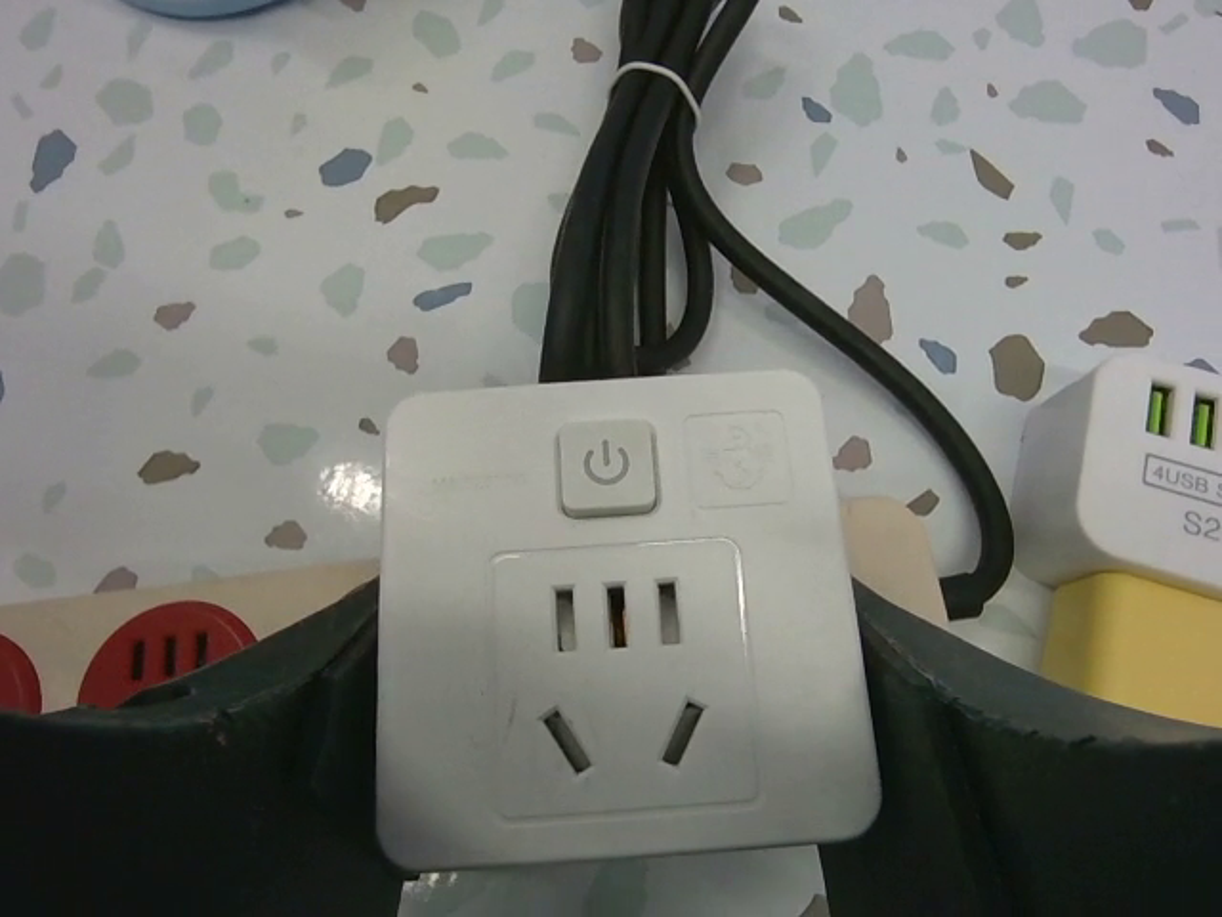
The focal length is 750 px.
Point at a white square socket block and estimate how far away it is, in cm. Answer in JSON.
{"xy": [617, 682], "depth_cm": 8.8}
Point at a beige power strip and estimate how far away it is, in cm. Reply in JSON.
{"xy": [58, 639], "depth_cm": 13.5}
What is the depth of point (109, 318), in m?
0.179
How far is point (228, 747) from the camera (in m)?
0.062
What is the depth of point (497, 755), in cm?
8.5
